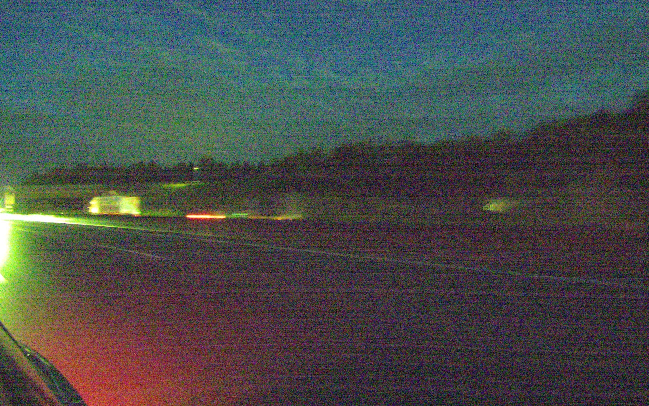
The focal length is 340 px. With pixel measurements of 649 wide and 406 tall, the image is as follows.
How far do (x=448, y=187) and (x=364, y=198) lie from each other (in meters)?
9.86

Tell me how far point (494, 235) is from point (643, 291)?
3.30 m

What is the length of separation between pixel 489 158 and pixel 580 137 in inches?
308

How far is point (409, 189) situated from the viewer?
39.0 meters

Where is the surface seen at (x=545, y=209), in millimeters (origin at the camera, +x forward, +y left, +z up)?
(28159, -18133, -530)

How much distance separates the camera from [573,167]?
28520mm

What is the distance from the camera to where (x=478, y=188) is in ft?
113

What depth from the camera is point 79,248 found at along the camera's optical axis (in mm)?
12603

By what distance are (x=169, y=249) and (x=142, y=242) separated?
3485mm

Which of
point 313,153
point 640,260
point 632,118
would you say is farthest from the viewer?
point 313,153

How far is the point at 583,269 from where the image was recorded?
7.34 metres

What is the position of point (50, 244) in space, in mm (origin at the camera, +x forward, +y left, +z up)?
(14909, 12089, -1771)

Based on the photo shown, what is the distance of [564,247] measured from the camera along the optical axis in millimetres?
7732

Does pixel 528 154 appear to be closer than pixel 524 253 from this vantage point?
No

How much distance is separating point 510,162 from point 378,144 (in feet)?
61.2

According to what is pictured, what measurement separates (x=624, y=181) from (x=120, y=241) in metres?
34.6

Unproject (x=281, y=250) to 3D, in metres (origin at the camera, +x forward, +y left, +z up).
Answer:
(11.47, 1.43, -1.55)

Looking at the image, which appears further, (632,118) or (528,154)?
(632,118)

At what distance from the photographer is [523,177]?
3189 centimetres

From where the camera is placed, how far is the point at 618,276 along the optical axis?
265 inches

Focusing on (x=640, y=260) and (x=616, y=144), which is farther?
(x=616, y=144)

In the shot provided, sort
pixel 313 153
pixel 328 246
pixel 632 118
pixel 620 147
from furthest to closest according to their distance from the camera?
1. pixel 313 153
2. pixel 632 118
3. pixel 620 147
4. pixel 328 246

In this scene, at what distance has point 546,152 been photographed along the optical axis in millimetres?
30461
